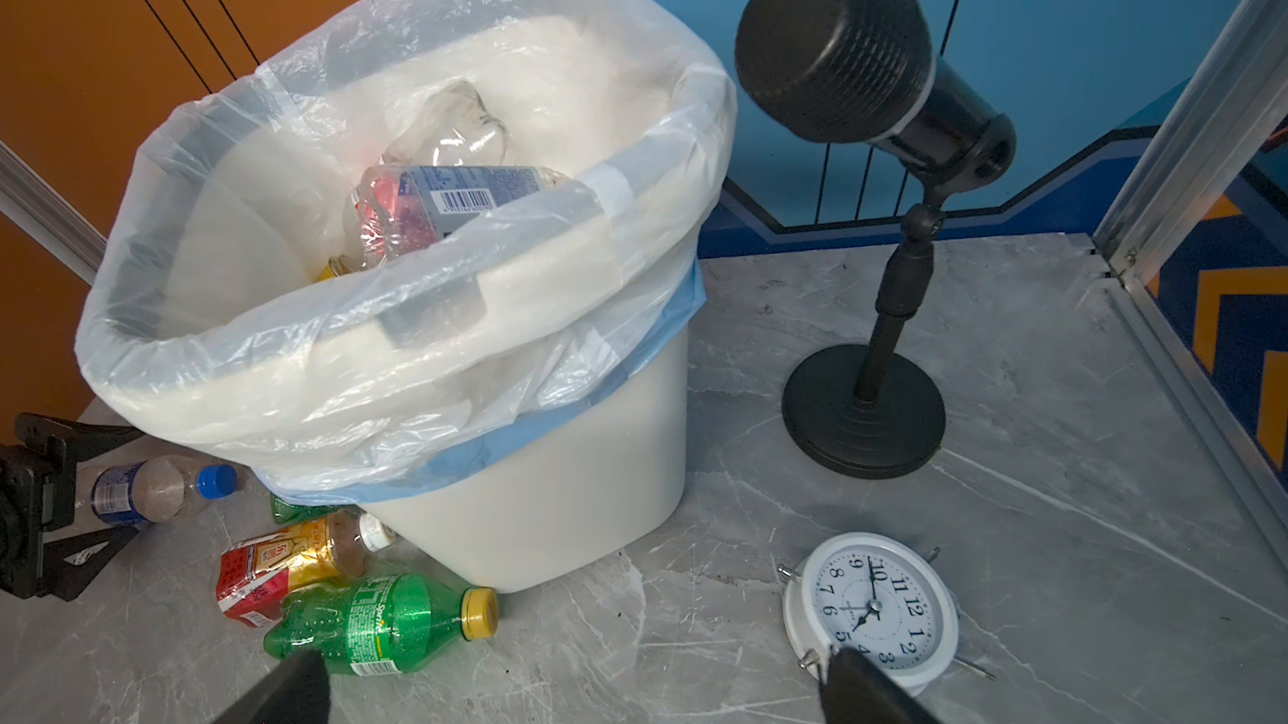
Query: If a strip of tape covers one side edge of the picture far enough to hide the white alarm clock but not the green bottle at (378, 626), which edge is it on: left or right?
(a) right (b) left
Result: a
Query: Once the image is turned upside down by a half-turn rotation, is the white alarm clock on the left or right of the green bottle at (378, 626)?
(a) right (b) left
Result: b
